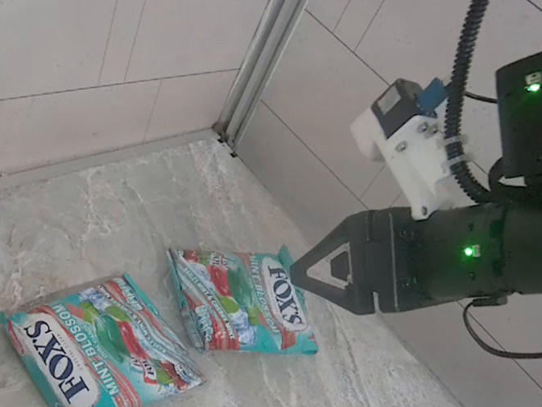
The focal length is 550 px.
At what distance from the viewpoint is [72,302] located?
46.9 centimetres

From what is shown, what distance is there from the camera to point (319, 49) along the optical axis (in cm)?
78.8

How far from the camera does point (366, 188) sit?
78.0 centimetres

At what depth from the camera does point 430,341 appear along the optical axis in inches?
29.64

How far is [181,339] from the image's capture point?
0.533m

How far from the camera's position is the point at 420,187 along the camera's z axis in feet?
1.358

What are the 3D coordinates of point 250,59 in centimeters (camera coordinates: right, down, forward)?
(-3.9, -17.4, 82.6)

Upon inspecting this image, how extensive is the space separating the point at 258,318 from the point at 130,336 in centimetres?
13.8

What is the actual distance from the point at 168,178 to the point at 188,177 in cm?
3.0

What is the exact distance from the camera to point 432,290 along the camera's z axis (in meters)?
0.402

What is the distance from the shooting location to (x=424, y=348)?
0.760 m

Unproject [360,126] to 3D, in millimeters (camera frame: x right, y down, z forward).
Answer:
(59, -47, 446)

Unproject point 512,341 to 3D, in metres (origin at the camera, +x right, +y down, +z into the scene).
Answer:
(0.276, 0.159, 0.694)

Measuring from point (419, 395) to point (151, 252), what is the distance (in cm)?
34.2

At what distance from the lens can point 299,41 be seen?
804 mm

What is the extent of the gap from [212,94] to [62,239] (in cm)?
34.0
